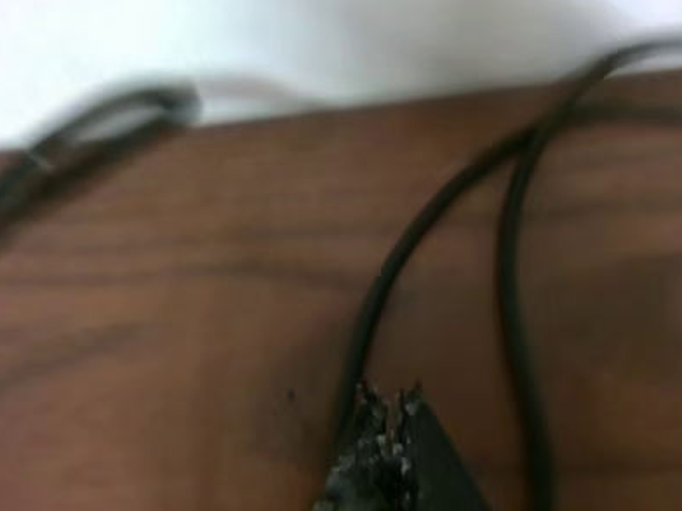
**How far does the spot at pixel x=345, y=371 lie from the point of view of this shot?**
0.146 meters

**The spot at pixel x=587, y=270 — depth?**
0.152 meters

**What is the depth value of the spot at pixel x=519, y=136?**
0.173 meters

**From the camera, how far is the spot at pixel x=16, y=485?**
0.142 meters

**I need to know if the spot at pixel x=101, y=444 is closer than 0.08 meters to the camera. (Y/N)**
N

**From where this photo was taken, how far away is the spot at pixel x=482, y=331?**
0.148 meters

